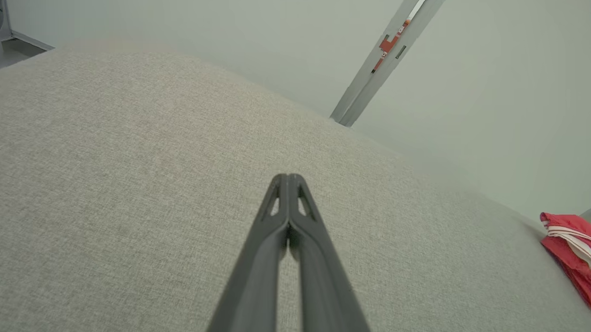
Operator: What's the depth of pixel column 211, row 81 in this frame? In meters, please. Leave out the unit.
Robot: 0.39
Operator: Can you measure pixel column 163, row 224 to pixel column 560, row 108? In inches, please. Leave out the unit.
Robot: 40
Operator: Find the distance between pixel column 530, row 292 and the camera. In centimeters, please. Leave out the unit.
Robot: 36
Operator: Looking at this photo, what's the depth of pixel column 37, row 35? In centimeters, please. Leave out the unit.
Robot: 71
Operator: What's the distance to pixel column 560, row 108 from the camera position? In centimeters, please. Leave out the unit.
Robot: 74
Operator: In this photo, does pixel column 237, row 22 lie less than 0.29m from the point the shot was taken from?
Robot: No
